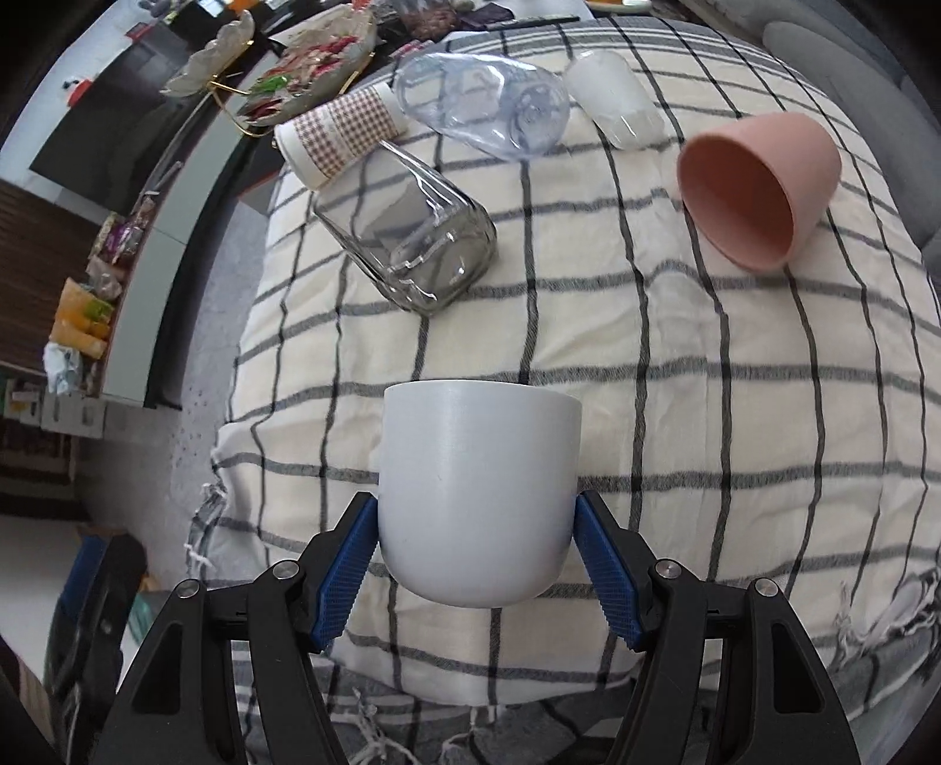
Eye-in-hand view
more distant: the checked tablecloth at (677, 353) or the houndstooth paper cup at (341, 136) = The houndstooth paper cup.
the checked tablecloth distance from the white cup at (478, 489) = 4.6 in.
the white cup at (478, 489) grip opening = 2.3 in.
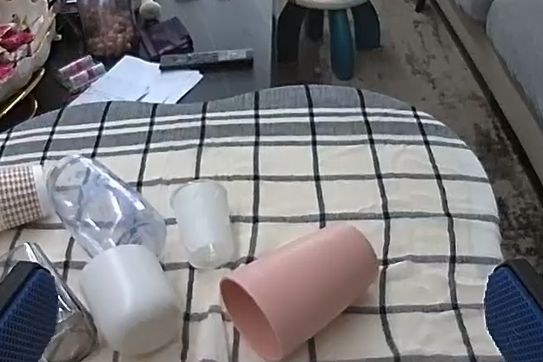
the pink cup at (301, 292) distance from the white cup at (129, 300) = 4.8 in.
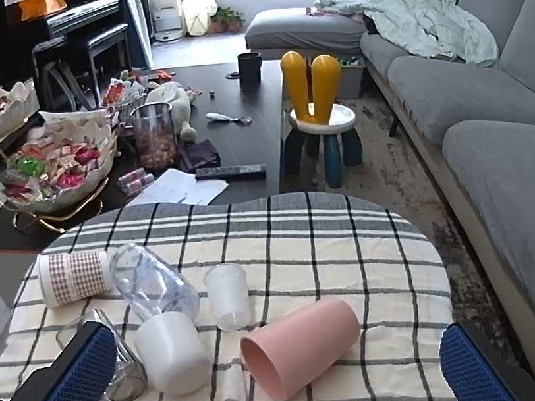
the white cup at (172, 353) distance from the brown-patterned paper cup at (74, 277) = 7.2 in.
